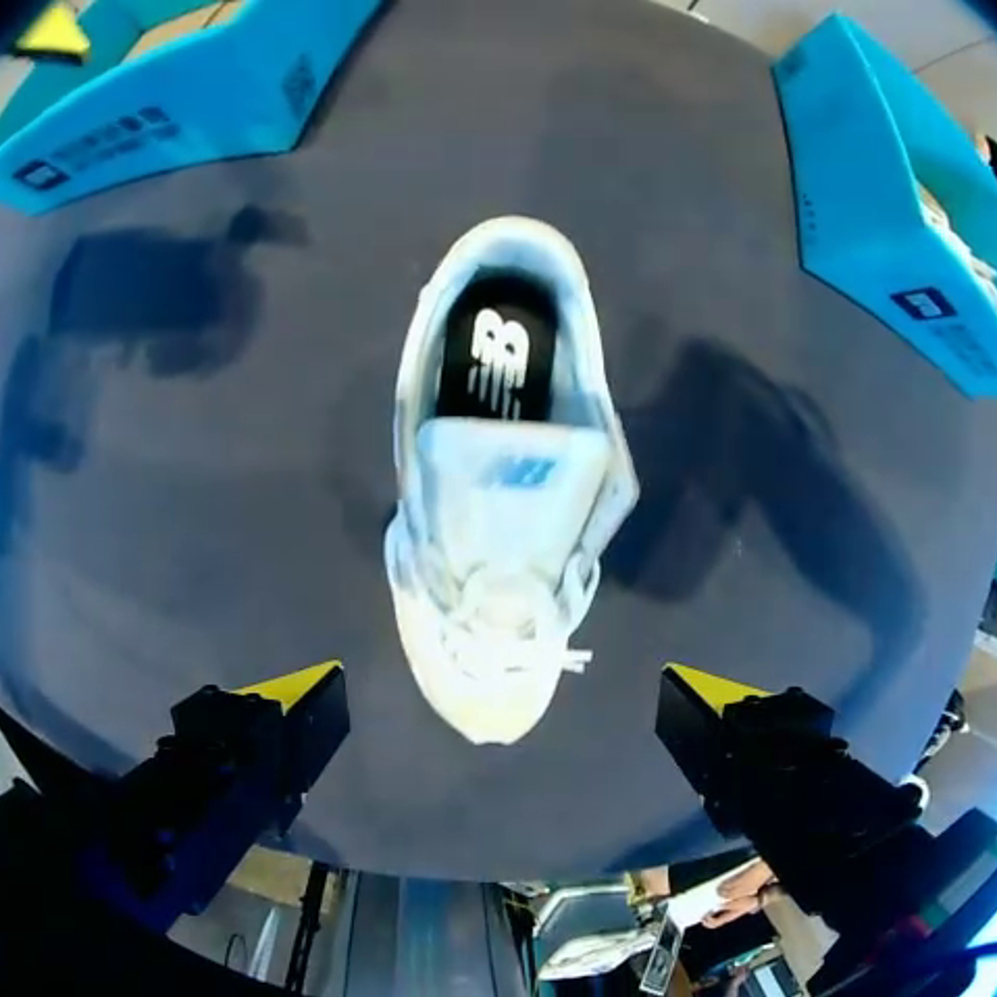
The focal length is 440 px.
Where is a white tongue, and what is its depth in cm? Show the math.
Position in the image: (508, 488)
Edges: (424, 494), (590, 509)
Span in the image = sqrt((590 - 424)^2 + (509 - 494)^2) = 167 px
Actual span ≈ 6.2 cm
Distance from the camera = focal length * actual span / span in the image = 440 * 6.2 / 167 = 16.3 cm
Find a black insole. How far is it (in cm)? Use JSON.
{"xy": [477, 390], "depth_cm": 21.3}
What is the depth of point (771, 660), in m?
0.325
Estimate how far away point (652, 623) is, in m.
0.301
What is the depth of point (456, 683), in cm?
22.3
